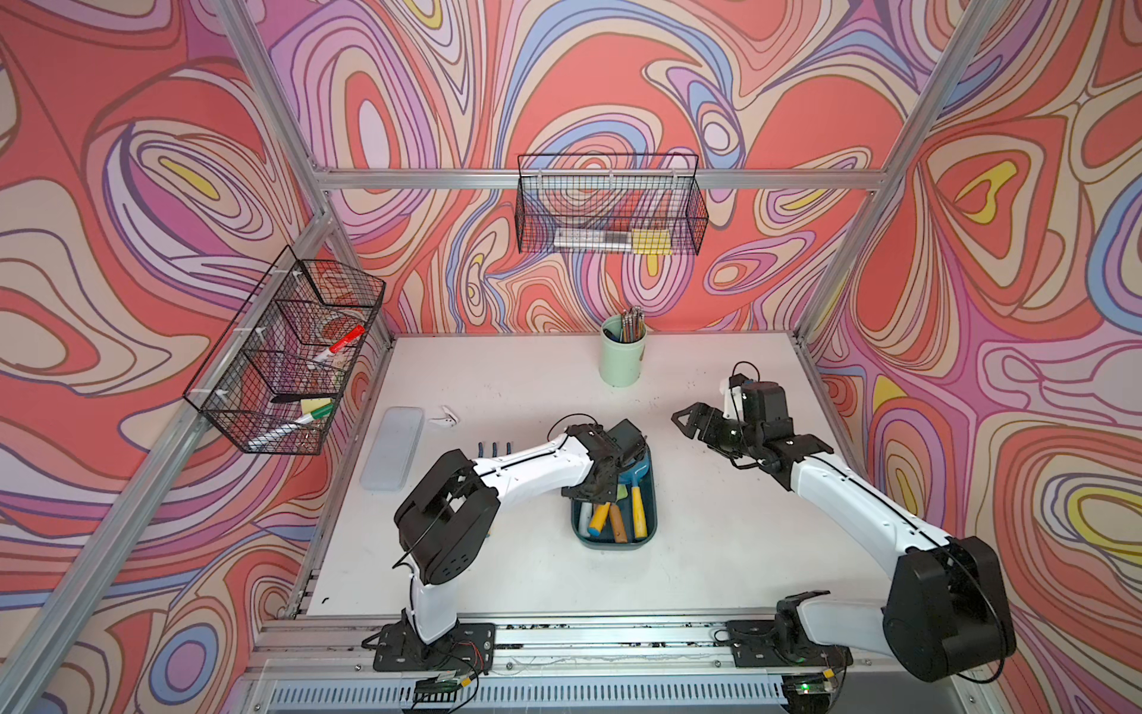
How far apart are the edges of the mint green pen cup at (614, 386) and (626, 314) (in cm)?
19.8
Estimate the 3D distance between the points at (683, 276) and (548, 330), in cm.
40.4
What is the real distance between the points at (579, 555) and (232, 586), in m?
0.585
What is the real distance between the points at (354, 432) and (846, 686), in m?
1.109
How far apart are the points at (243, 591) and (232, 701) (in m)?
0.165
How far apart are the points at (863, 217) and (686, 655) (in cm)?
97.4
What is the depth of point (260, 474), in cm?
78.5
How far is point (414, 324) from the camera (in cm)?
124.6
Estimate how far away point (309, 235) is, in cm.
89.0
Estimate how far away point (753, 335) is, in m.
1.276
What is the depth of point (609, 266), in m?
1.100
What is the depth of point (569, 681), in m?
0.727
